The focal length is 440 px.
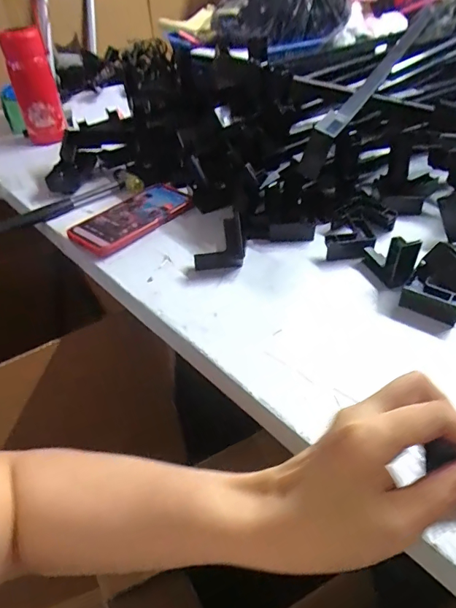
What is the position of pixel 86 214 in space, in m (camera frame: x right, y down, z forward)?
(-0.197, -0.124, 0.610)

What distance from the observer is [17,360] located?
506mm

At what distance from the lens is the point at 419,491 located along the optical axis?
216mm

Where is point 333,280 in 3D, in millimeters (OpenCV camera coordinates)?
(117, -26, 486)

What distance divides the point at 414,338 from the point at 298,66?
67.3 cm

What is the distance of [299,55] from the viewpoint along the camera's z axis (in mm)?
864

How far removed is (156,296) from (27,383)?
0.206m

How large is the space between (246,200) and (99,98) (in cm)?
58.3

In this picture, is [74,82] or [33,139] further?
[74,82]

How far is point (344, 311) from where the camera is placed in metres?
0.452

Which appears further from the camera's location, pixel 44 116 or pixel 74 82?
pixel 74 82

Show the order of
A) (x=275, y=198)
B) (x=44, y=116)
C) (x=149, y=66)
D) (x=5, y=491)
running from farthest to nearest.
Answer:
(x=149, y=66) > (x=44, y=116) > (x=275, y=198) > (x=5, y=491)

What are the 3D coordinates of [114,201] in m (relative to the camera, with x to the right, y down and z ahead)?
(-0.161, -0.145, 0.623)

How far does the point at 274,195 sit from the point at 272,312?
7.72 inches

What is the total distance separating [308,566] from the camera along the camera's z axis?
236mm

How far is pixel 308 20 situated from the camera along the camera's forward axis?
834 millimetres

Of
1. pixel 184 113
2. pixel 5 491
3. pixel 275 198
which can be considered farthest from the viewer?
pixel 184 113

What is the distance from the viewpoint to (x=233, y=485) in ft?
0.907

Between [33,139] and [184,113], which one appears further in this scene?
[33,139]

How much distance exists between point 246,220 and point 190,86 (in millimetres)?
213

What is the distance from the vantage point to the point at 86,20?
99.0 cm

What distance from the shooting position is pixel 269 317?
438 mm

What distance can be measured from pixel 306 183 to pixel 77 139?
39.5 centimetres
